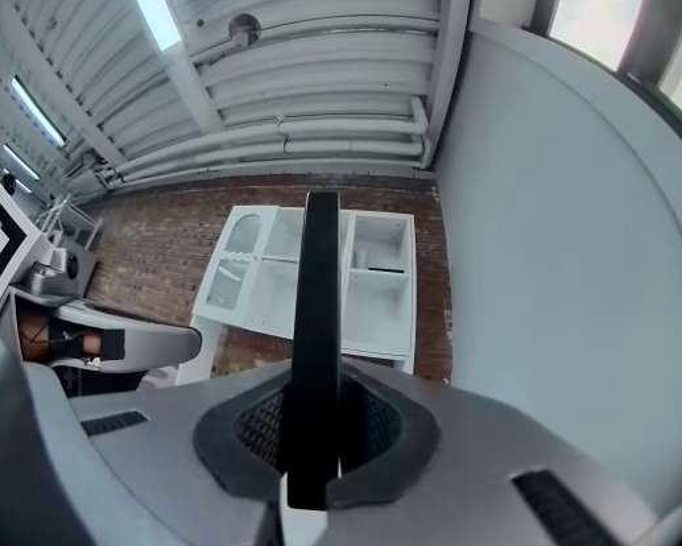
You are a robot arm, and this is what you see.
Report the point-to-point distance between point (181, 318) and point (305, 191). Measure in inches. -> 51.3
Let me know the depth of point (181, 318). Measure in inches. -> 44.5
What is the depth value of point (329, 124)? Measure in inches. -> 42.2
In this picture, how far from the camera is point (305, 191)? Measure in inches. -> 57.1
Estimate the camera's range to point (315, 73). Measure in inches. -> 39.8
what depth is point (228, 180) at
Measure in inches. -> 62.4
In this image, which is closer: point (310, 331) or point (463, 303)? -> point (310, 331)
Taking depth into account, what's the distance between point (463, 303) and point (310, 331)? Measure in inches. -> 43.7
